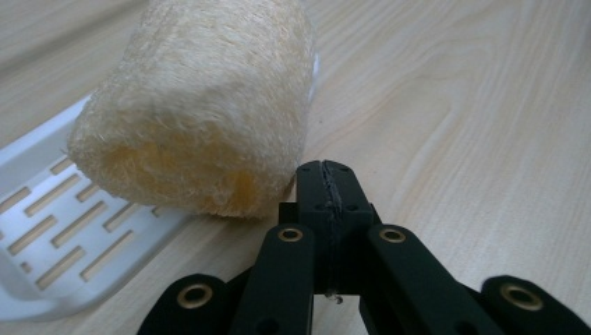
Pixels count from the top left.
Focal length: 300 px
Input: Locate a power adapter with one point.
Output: Not in frame
Input: Is the surface at column 573, row 154 more than 7 centimetres from where the picture was taken?
Output: Yes
Input: Point to the loofah.
Output: column 202, row 105
Input: How far into the scene is the surface at column 205, row 268, counting from the camera in centimetres?
Output: Approximately 11.4 centimetres
